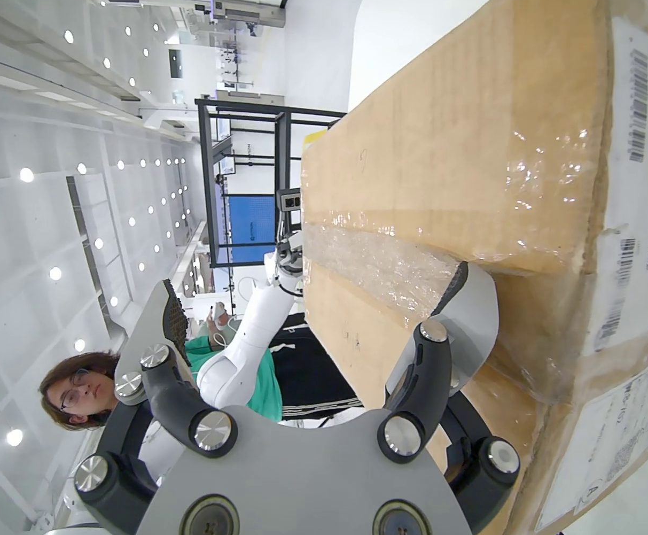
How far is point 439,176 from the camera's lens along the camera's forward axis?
0.13 m

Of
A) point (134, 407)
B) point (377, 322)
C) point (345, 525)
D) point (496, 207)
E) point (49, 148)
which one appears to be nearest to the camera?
point (345, 525)

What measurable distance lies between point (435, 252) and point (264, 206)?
132.71 inches

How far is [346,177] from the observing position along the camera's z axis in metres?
0.22

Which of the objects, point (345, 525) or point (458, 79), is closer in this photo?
point (345, 525)

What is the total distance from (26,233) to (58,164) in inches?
50.17

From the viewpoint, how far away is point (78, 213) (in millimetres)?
4182

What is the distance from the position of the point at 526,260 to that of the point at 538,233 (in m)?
0.01

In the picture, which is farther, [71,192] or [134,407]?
[71,192]

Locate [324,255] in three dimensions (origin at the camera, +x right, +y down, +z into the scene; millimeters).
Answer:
(-4, -14, 294)

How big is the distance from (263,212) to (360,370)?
3302 millimetres

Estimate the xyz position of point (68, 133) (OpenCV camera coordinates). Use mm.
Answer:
(-4328, -2254, 3864)

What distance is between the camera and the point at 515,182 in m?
0.09

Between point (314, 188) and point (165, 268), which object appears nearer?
point (314, 188)

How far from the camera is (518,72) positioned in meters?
0.08

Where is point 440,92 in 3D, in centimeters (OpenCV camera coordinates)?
(5.5, -8.3, 11.6)

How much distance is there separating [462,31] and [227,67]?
240.30 inches

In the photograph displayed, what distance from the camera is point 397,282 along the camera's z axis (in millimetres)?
171

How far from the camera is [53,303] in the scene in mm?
3808

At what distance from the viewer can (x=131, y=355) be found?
77 millimetres

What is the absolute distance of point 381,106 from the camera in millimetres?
161

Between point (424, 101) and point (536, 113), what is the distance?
59 millimetres

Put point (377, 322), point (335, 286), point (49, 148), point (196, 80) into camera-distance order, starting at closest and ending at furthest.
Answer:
point (377, 322) < point (335, 286) < point (49, 148) < point (196, 80)
